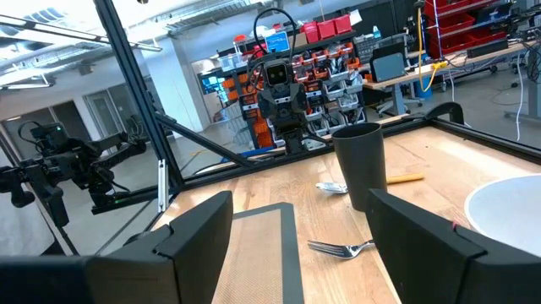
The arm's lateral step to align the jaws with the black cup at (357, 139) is 11.4 cm to the right.
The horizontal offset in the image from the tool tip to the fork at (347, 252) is 8.9 cm to the right.
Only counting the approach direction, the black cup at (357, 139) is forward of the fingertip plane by 28.1 cm.
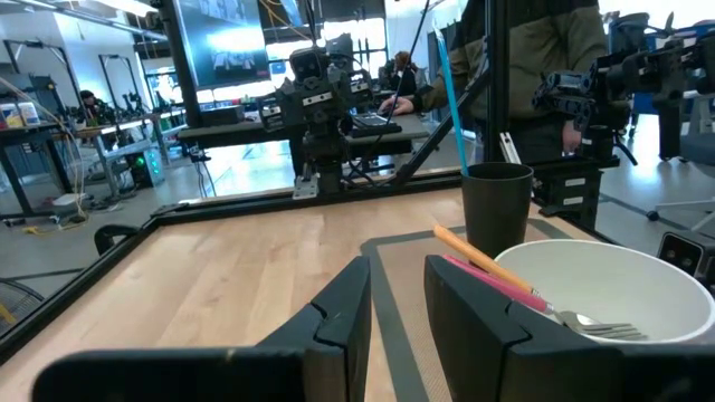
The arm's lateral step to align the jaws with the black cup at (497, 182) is 13.0 cm to the right.
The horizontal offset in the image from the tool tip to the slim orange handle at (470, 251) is 8.3 cm to the right.
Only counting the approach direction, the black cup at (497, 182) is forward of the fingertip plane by 26.0 cm.
